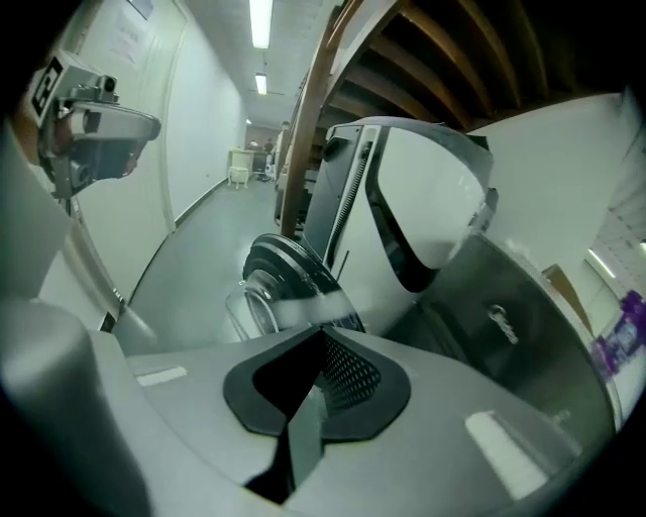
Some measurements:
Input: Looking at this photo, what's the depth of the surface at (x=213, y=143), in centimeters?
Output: Depth: 190.8 centimeters.
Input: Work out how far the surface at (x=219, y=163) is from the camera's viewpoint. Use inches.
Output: Estimated at 95.2 inches.
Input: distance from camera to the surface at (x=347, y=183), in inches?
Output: 20.3 inches, roughly.
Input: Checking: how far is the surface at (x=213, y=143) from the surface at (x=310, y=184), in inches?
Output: About 80.1 inches.
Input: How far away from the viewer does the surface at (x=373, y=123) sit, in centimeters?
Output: That's 39.0 centimeters.
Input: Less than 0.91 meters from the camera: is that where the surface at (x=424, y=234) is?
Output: Yep.
